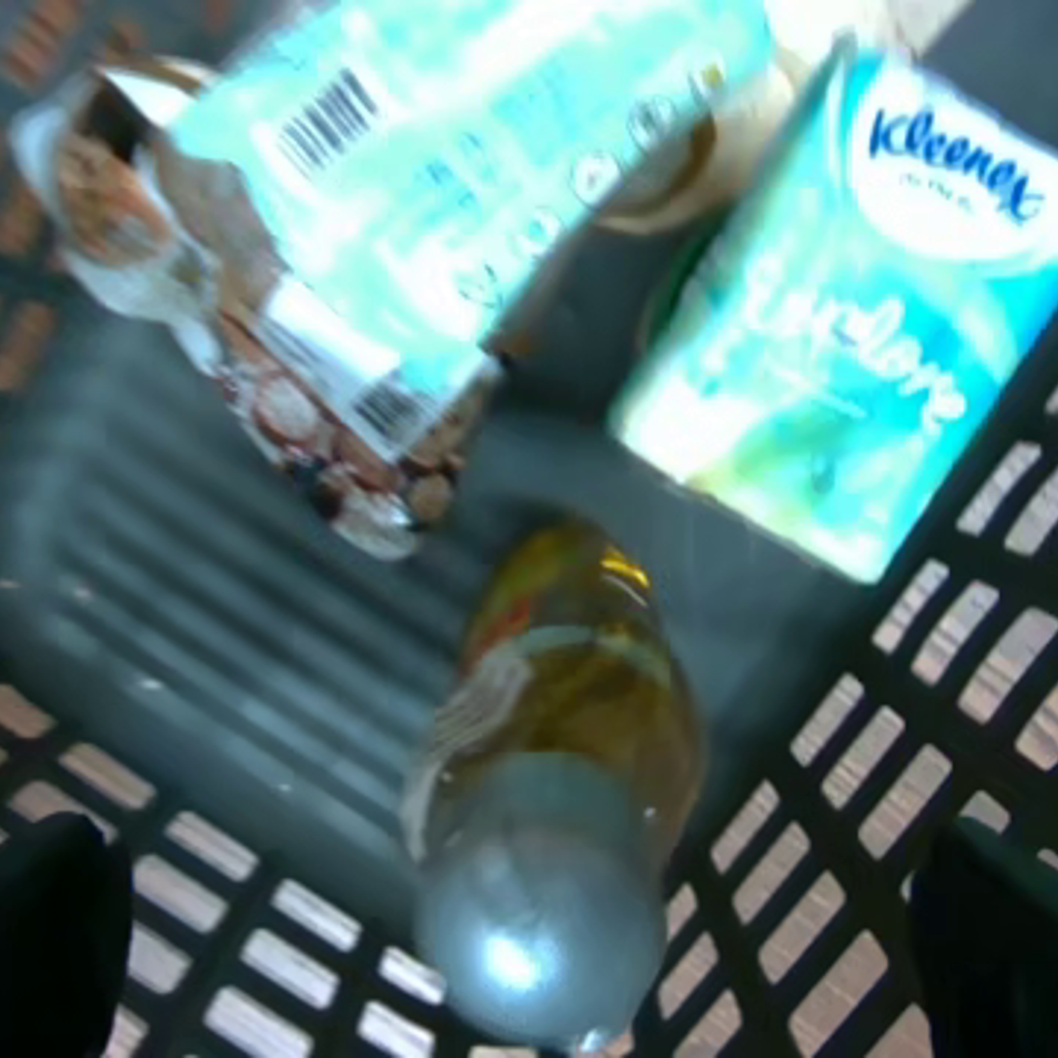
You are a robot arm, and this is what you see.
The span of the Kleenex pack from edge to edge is 5.1 cm.
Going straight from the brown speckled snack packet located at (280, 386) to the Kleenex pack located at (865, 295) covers 15.2 cm.
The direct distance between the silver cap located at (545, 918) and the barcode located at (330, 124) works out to 17.0 cm.
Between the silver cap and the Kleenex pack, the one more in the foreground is the silver cap.
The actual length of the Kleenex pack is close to 7.3 cm.
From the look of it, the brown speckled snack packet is 25.2 cm from the camera.
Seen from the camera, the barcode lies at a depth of 20.6 cm.
